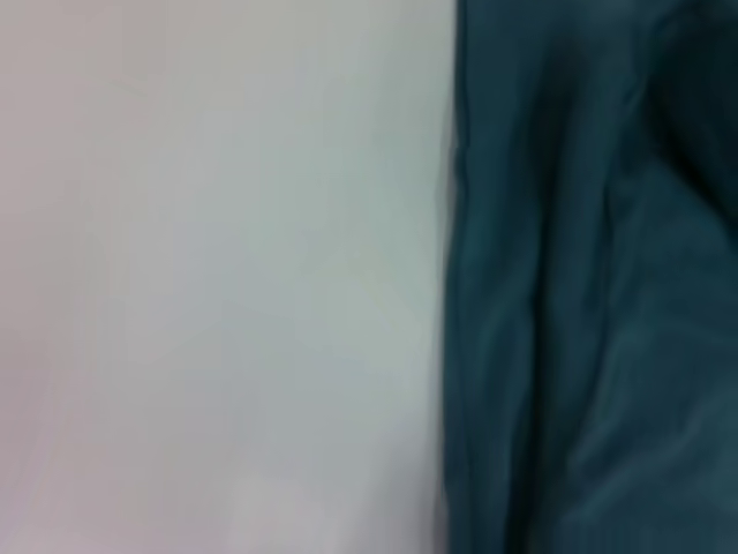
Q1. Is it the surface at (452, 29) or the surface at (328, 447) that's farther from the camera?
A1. The surface at (452, 29).

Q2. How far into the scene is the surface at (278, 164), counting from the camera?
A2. ~8.3 in.

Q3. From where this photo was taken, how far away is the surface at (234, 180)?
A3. ~8.0 in.

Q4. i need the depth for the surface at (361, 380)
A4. ~8.3 in.

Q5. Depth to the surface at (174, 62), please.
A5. ~8.0 in.

